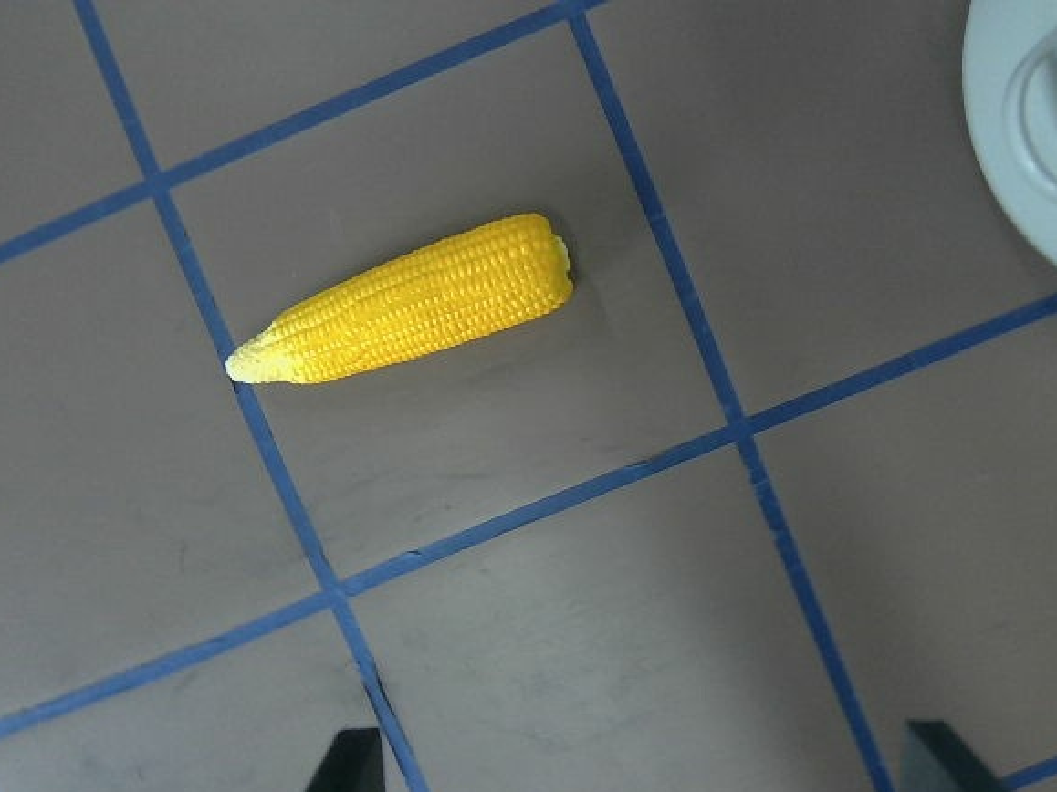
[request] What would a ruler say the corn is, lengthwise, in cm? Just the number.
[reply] 18.6
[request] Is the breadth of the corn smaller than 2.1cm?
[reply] No.
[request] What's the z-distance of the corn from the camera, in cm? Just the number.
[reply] 40.9
